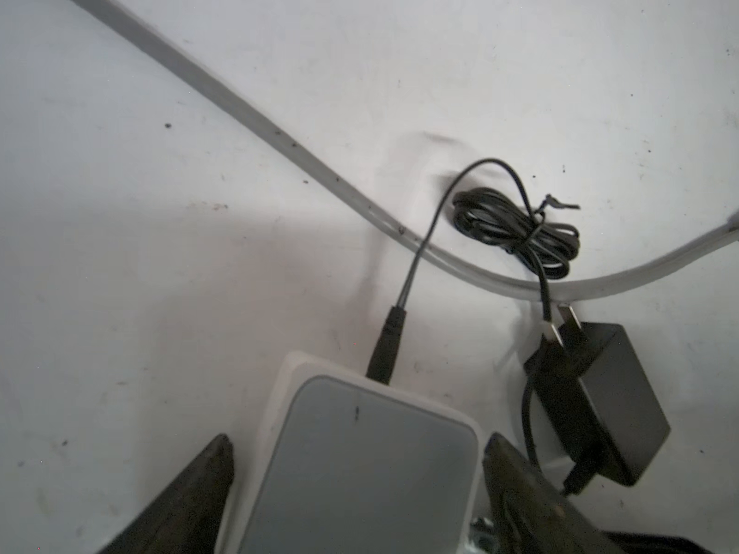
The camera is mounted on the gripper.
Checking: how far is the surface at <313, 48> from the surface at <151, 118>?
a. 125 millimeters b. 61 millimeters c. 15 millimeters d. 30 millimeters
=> b. 61 millimeters
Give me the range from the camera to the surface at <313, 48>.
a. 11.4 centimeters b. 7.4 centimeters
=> a. 11.4 centimeters
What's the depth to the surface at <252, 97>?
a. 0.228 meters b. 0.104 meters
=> b. 0.104 meters
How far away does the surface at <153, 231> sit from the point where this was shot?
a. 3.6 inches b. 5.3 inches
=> a. 3.6 inches
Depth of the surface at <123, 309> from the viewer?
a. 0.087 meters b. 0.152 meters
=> a. 0.087 meters
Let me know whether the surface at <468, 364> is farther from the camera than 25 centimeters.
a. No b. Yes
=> a. No
